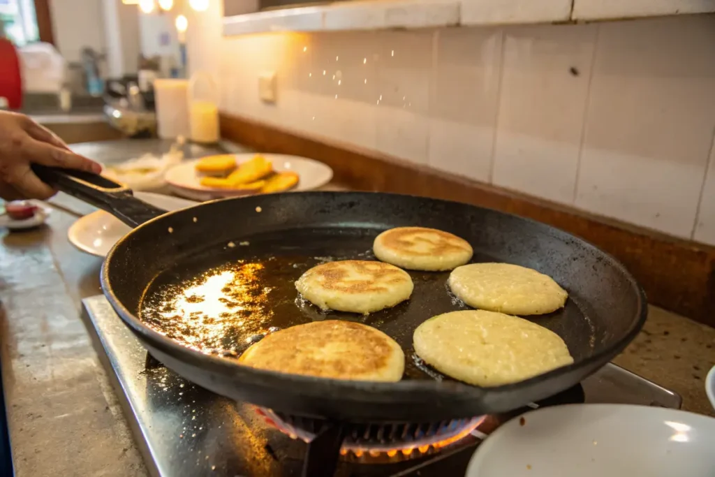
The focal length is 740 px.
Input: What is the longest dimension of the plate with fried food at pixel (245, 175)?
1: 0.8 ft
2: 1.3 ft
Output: 1
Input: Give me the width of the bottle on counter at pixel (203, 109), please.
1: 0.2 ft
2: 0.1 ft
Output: 1
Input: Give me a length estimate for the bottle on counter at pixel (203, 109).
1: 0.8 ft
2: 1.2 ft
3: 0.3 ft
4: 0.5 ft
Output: 4
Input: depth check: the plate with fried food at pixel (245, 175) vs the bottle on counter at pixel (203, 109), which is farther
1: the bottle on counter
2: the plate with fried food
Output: 1
